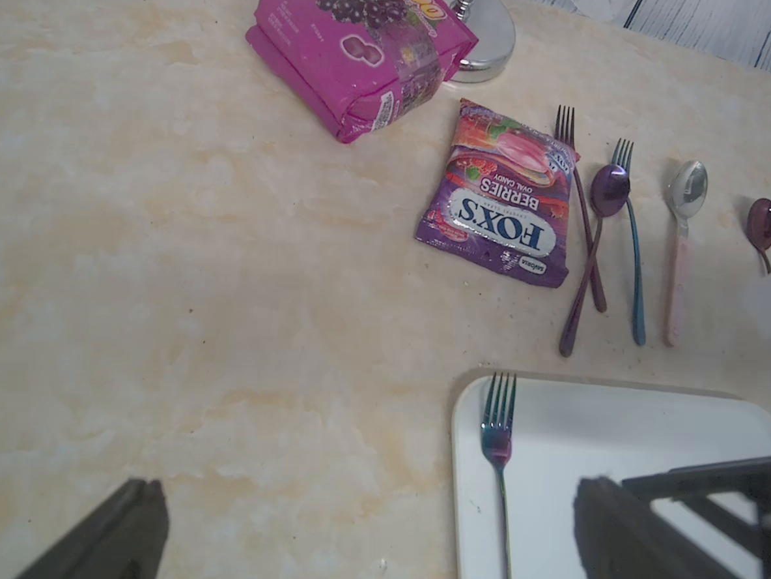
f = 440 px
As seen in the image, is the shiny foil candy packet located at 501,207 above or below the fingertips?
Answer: above
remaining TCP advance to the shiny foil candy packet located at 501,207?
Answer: 273 millimeters
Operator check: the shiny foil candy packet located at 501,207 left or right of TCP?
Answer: right
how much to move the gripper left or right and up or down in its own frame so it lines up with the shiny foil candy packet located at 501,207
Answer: 126 millimeters right / 60 millimeters down
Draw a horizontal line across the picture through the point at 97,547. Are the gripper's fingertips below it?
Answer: no
